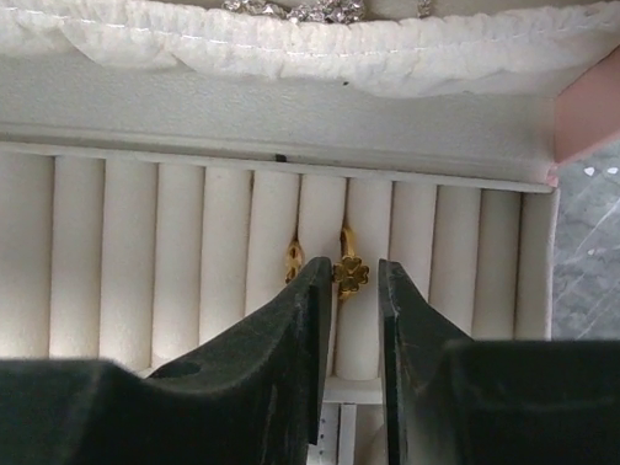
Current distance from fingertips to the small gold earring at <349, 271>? 0.6 cm
